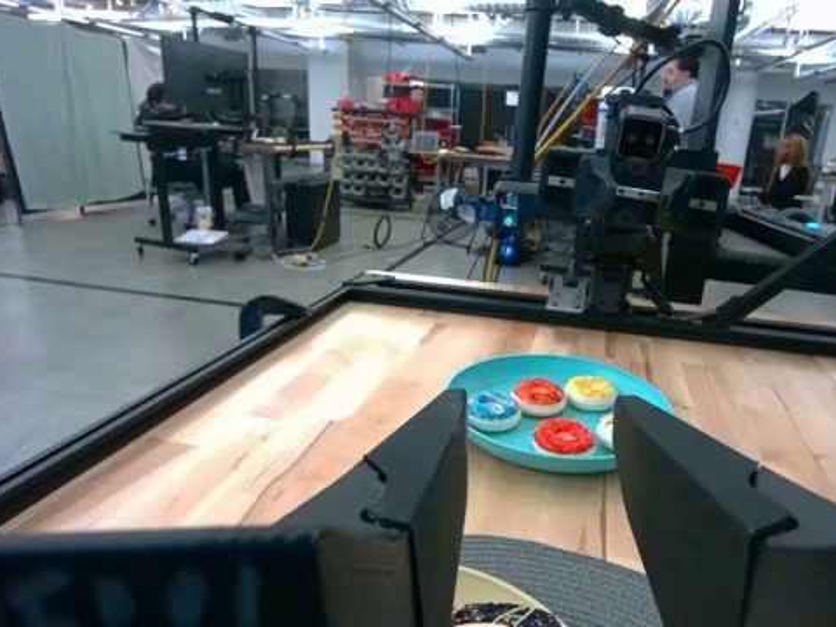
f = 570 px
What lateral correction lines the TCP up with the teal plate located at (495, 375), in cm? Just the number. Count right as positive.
-1.4
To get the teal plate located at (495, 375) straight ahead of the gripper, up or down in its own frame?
down
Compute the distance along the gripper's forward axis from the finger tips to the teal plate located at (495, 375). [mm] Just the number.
378
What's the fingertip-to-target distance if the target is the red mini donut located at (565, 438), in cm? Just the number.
32.5
